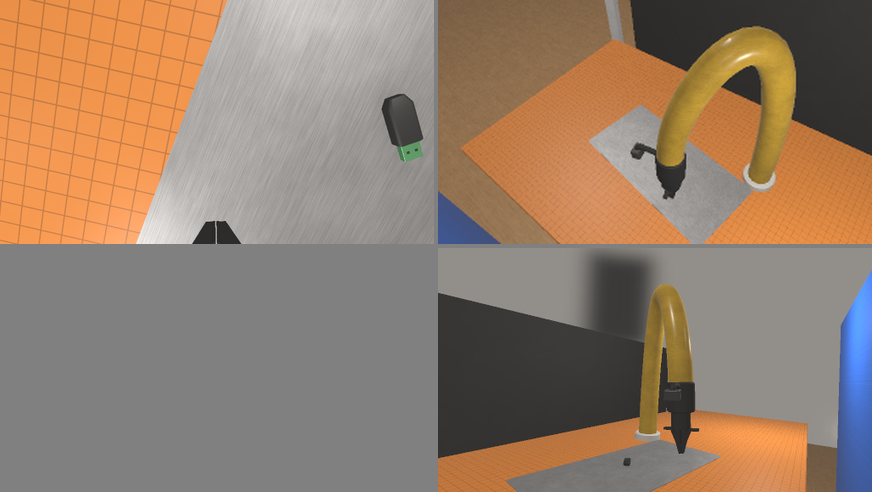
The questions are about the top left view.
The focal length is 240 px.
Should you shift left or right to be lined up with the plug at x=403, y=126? right
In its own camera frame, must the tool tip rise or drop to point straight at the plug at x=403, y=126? up
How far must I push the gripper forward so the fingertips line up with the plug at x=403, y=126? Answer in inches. 0.3
